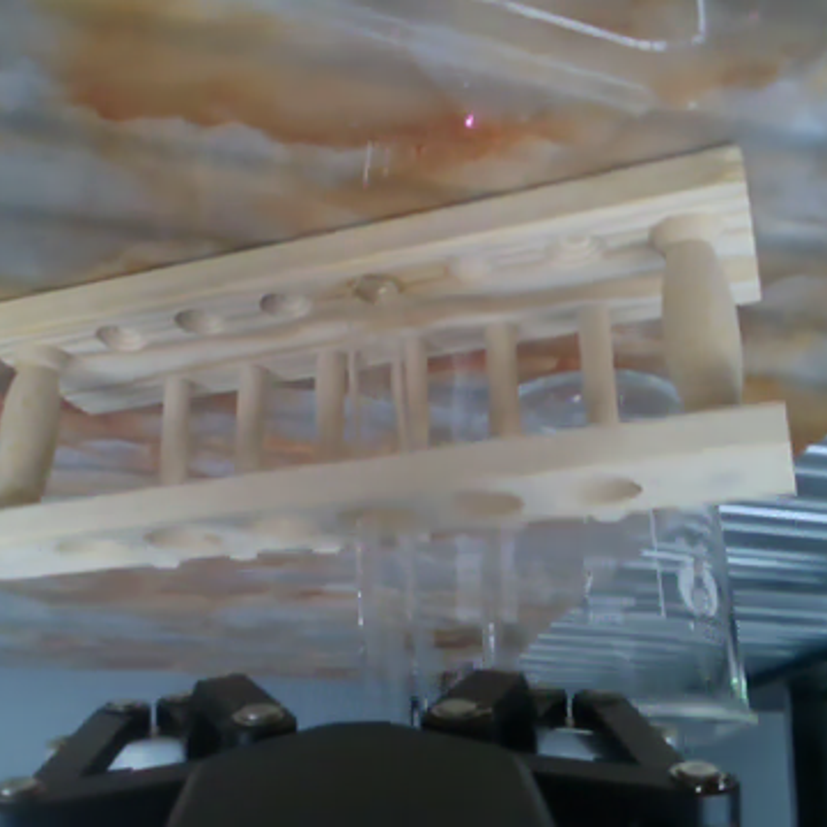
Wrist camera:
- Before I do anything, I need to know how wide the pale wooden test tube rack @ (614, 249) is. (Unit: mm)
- 85 mm
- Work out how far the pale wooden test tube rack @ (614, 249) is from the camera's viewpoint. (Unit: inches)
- 11.0 in
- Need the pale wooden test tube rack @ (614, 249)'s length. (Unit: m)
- 0.218 m
